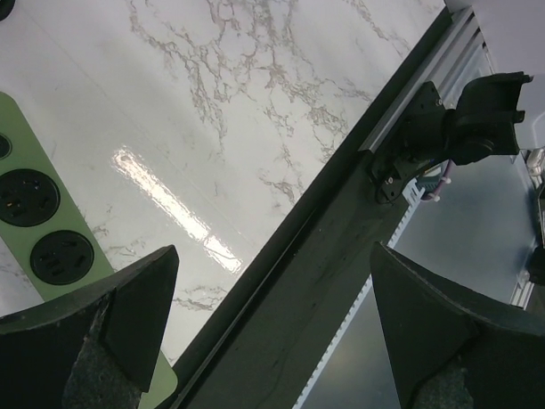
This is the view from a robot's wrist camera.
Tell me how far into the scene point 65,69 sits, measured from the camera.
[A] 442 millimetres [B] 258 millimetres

[B]

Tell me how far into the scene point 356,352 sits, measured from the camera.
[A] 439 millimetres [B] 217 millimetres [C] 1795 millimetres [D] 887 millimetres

[A]

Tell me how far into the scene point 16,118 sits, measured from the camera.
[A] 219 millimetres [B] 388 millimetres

[A]

